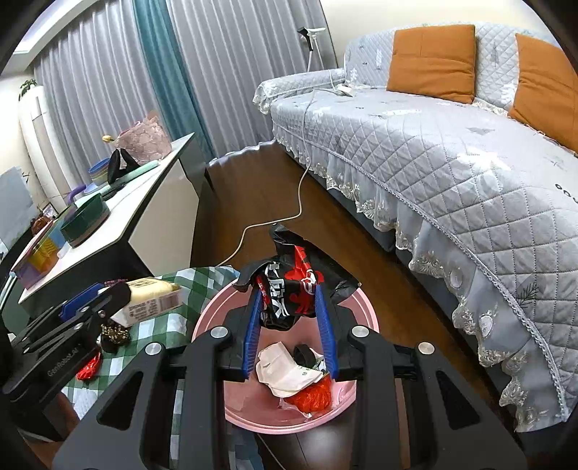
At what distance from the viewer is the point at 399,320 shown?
47.9cm

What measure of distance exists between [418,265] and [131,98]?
234.7cm

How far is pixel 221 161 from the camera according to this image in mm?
1939

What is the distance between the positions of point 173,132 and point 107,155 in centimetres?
76.8

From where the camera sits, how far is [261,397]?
343 millimetres

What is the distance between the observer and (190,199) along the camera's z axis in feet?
2.558

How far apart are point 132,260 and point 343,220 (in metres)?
0.714

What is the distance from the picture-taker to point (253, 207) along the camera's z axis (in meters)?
1.082

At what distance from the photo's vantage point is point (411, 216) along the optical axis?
0.403 meters

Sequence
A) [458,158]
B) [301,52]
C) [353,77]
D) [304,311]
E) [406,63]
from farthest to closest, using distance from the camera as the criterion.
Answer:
1. [301,52]
2. [353,77]
3. [406,63]
4. [458,158]
5. [304,311]

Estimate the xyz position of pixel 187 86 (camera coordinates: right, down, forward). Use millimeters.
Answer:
(-902, -1346, 1492)

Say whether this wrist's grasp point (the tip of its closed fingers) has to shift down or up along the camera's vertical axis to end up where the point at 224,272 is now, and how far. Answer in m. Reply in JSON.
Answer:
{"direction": "down", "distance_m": 0.037}

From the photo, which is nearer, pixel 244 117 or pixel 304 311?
pixel 304 311

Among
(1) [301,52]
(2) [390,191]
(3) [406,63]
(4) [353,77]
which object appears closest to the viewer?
(2) [390,191]

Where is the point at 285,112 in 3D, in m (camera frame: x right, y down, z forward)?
(-0.014, -0.638, 1.005)

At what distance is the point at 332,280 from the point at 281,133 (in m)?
1.348

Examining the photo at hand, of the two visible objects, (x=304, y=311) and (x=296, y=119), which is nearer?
(x=304, y=311)

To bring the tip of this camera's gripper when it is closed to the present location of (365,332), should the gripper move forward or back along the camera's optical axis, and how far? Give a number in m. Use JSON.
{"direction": "back", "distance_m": 0.055}

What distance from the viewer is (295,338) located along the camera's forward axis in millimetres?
447

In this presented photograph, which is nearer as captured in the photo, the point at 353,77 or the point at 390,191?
the point at 390,191

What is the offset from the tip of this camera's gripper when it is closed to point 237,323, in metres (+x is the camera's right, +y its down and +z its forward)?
(-0.022, -0.001, -0.044)

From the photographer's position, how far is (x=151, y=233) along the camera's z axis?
1.318 ft

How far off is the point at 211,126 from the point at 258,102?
609 mm

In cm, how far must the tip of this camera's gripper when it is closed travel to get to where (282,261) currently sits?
2.3

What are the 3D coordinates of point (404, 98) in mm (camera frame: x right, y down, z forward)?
(451, -541, 651)

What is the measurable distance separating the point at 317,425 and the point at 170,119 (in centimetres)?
216.9

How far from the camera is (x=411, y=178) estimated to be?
1.173ft
